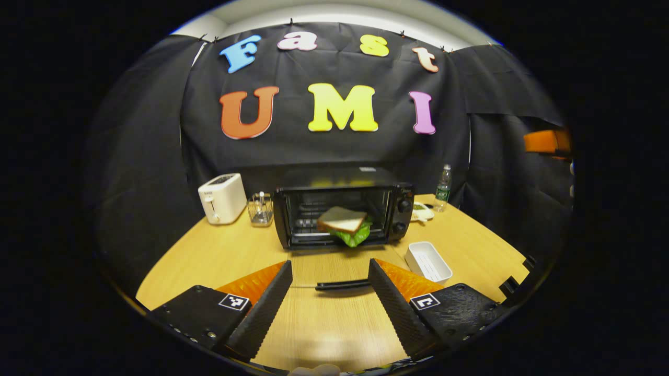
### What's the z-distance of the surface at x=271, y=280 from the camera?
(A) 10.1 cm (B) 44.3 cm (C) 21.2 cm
(A) 10.1 cm

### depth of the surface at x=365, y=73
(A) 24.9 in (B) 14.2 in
(A) 24.9 in

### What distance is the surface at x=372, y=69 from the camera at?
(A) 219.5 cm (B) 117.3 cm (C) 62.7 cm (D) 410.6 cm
(C) 62.7 cm

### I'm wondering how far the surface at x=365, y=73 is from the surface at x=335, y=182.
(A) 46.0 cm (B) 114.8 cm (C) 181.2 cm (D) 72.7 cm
(D) 72.7 cm

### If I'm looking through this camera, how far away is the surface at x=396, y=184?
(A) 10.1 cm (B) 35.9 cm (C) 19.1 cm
(B) 35.9 cm

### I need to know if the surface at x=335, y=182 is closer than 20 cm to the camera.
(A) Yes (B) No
(B) No

